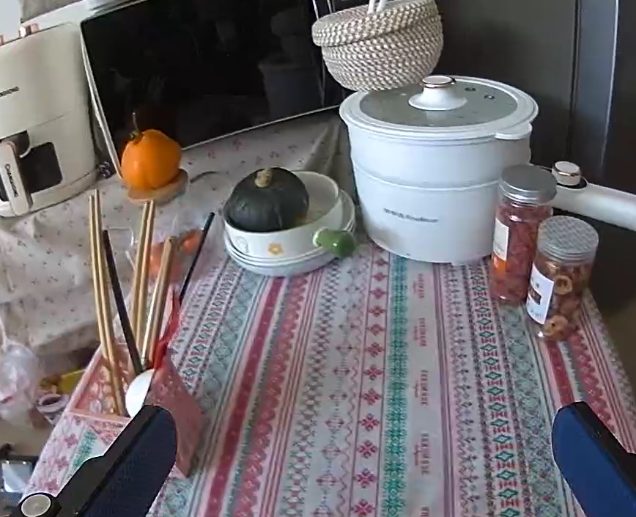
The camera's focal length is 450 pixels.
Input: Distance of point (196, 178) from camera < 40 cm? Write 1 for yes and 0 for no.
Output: 0
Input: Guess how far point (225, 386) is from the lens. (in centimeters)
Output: 43.8 cm
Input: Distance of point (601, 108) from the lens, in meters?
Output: 0.502 m
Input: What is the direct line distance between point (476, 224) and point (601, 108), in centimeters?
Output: 26.5 cm
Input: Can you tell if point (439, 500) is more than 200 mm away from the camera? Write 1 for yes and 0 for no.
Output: 1
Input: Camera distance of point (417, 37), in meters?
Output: 0.492 m
